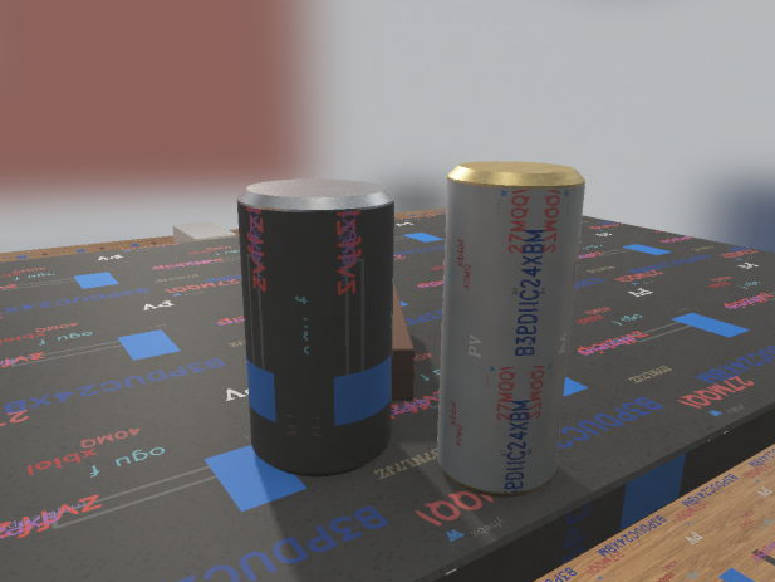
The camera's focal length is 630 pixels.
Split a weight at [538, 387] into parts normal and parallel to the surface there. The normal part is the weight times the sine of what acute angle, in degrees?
0 deg.
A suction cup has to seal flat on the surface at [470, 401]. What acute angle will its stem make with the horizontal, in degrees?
0 deg.
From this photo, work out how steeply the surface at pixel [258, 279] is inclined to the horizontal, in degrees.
90 deg.
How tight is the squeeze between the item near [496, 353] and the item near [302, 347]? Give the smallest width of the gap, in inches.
1 inch.
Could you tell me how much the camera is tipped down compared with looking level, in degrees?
17 deg.
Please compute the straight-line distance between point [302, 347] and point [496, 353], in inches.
3 inches.
